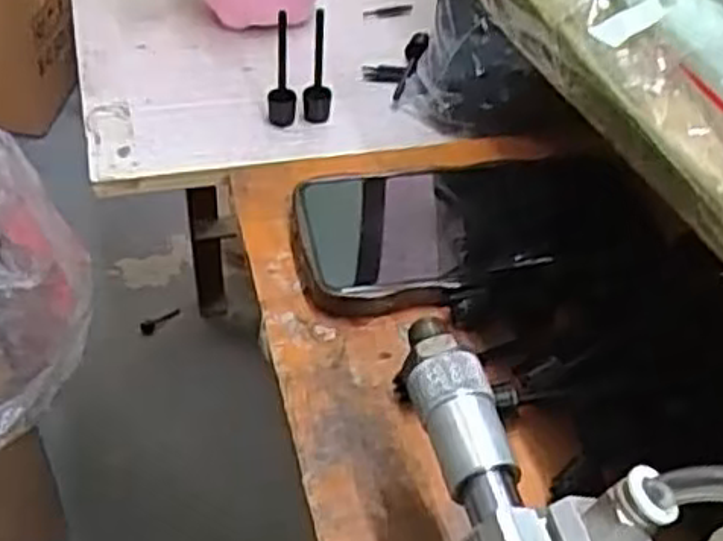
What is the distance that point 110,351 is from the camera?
1335mm

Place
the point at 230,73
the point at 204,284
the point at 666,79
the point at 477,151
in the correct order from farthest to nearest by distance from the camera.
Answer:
the point at 204,284
the point at 230,73
the point at 477,151
the point at 666,79

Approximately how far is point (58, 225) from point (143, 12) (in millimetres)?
530

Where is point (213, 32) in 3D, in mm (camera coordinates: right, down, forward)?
(-88, -141, 558)

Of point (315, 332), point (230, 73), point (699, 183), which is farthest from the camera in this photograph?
point (230, 73)

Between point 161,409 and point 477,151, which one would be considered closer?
point 477,151

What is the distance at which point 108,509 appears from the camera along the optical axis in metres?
1.397

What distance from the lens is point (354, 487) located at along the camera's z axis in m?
0.341

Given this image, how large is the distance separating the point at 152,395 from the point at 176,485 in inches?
5.56

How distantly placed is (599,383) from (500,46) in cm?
20.0

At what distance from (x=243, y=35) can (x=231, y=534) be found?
1002mm

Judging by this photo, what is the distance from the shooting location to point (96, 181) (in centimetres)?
45.7

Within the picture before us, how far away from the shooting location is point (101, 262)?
1492 millimetres

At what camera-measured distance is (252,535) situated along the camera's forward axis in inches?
55.17

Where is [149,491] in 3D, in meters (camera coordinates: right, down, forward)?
(-0.307, 0.321, 1.393)

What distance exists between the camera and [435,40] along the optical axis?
509 millimetres

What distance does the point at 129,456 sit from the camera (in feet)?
4.544

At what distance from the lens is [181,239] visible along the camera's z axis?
1.481m

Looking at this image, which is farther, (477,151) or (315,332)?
(477,151)

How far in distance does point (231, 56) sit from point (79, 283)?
1.657 ft

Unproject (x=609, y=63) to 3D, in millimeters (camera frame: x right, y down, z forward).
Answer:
(80, -67, 297)

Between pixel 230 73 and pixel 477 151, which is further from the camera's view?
pixel 230 73

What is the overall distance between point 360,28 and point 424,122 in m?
0.114
